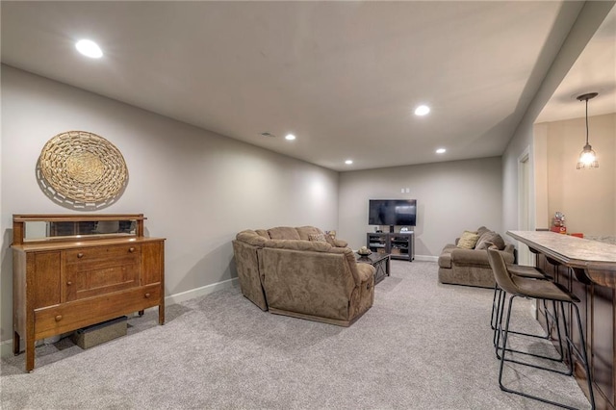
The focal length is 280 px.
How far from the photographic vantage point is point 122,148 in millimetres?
3234

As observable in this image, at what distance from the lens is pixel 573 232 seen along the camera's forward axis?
2900mm

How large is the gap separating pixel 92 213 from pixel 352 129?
3.44 metres

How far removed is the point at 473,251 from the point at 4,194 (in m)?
5.84

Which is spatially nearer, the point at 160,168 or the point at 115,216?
the point at 115,216

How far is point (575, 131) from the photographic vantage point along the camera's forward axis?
2.94 m

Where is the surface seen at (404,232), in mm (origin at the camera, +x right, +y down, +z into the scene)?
(2464, 699, 7066)

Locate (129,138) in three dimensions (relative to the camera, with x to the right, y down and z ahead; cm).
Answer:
(-213, -80, 330)

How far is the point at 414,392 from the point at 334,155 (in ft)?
15.6

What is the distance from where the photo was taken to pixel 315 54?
2.21m

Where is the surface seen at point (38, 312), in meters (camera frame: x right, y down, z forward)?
(-2.10, 0.84, 2.16)

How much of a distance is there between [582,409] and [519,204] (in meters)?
2.79

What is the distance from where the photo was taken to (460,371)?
7.02 ft

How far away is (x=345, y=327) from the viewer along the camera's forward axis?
2.94 meters

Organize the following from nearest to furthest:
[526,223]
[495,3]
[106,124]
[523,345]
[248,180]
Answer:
[495,3]
[523,345]
[106,124]
[526,223]
[248,180]

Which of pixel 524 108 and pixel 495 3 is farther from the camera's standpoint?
pixel 524 108

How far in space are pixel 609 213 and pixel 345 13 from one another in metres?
3.20

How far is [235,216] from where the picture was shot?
4762 mm

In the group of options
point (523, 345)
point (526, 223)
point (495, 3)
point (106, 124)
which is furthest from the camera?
point (526, 223)

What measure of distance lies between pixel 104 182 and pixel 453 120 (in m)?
4.35

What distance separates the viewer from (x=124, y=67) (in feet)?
8.04

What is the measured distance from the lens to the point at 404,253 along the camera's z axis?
6957 mm

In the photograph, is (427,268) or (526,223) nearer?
(526,223)
